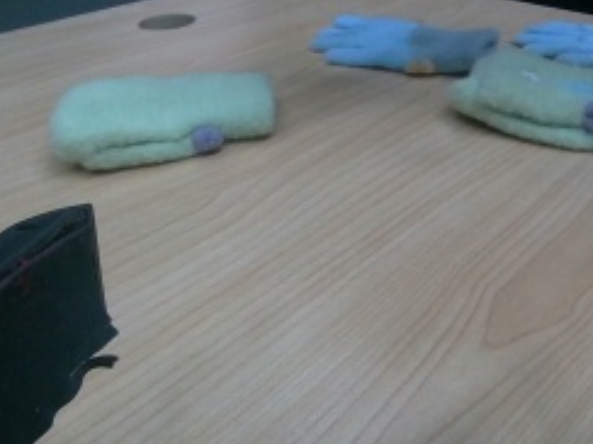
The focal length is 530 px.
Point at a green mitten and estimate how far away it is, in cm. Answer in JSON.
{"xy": [127, 120], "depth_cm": 25.6}
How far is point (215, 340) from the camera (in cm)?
16.9
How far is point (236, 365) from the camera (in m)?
0.161
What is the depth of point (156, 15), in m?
0.486
